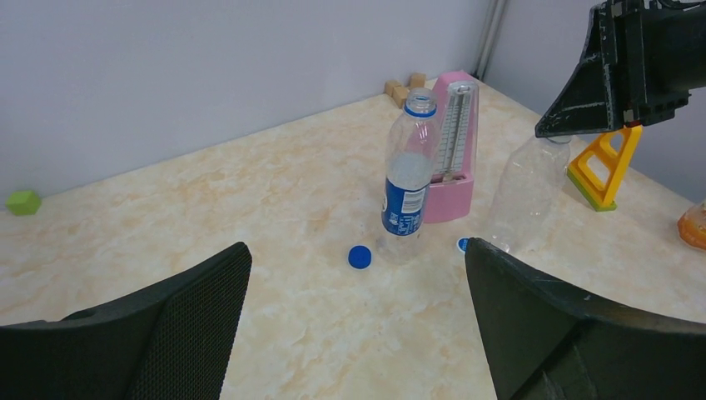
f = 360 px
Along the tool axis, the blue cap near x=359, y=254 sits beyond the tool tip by 0.170 m.
